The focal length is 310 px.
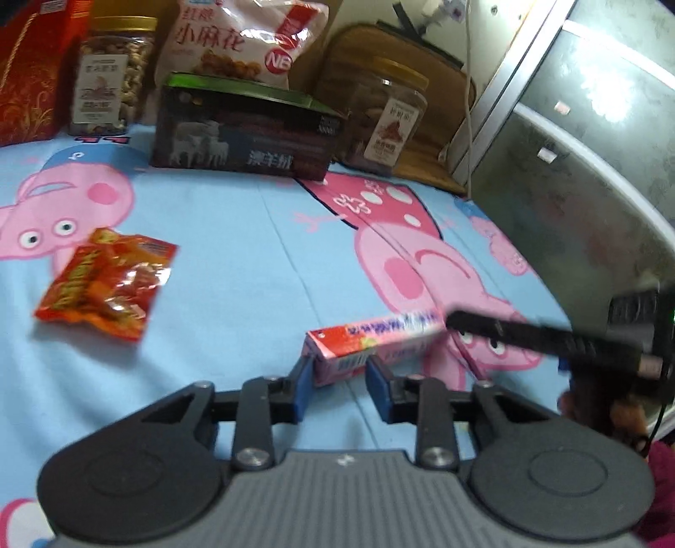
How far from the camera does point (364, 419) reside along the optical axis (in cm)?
16.9

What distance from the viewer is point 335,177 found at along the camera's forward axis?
1.289 ft

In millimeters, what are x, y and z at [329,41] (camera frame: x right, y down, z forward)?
(-26, -418, 407)

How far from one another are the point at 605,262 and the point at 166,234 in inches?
26.26

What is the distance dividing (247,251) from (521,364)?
0.917 ft

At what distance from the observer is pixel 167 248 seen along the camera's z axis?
0.618ft

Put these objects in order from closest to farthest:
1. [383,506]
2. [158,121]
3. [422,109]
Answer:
[383,506] < [158,121] < [422,109]

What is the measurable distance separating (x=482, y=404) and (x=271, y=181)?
0.303 meters

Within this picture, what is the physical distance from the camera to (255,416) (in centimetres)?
7.5

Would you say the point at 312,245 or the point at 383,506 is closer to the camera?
the point at 383,506

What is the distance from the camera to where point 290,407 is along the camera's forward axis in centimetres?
9.5

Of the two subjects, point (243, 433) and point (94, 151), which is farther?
point (94, 151)

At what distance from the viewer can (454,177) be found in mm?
704

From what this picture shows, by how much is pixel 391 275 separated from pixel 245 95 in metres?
0.223

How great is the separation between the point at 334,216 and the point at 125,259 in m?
0.208

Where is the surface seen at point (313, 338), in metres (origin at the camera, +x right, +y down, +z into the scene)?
(-0.015, 0.023, 0.146)

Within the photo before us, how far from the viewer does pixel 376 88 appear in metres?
0.375

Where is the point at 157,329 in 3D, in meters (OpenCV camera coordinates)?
(-0.103, 0.022, 0.151)

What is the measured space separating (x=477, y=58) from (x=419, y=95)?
33.6cm

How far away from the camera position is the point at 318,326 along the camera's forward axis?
204 millimetres

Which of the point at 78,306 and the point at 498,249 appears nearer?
the point at 78,306

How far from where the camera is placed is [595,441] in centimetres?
5.1

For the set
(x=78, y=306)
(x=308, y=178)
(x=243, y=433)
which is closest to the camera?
(x=243, y=433)
